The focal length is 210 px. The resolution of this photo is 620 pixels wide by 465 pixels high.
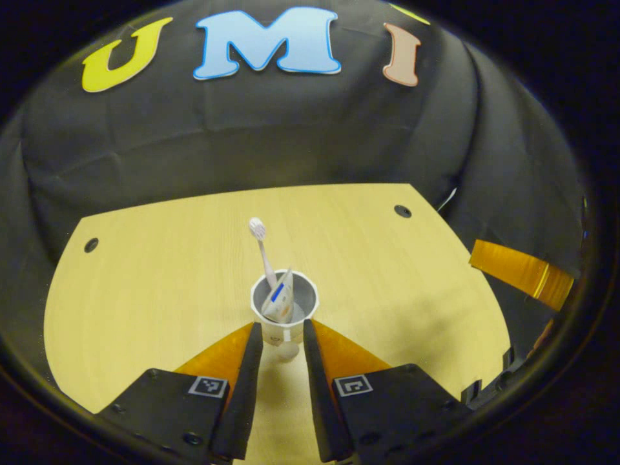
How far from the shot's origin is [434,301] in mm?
366

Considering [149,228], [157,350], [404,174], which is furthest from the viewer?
[404,174]

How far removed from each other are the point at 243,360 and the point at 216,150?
0.531 m

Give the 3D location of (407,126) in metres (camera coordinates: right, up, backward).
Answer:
(0.322, 0.371, -0.509)

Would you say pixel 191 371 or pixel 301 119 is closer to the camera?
pixel 191 371

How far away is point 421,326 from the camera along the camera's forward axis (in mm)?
322

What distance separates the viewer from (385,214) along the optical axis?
0.549 metres

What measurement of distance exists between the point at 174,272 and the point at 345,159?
1.828ft

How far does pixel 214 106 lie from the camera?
35.8cm

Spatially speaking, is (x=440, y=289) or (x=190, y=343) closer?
(x=190, y=343)

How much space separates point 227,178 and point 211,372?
553 millimetres

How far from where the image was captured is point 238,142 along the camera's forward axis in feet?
1.487

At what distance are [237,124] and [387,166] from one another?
49.0cm

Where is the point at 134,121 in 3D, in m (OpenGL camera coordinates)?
(-0.408, 0.319, -0.281)

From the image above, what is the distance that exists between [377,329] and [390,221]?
0.324 metres

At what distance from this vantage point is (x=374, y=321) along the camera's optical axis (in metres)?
0.328

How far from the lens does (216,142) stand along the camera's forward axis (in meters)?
0.434

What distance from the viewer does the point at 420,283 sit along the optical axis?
1.302ft

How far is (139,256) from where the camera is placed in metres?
0.342

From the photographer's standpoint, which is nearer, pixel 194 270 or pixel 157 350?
pixel 157 350

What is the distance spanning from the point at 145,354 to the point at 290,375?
24.6 cm

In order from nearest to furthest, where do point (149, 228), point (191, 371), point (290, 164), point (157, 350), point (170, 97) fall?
point (191, 371), point (157, 350), point (170, 97), point (149, 228), point (290, 164)

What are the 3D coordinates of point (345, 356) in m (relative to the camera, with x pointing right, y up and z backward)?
(0.022, -0.074, -0.090)
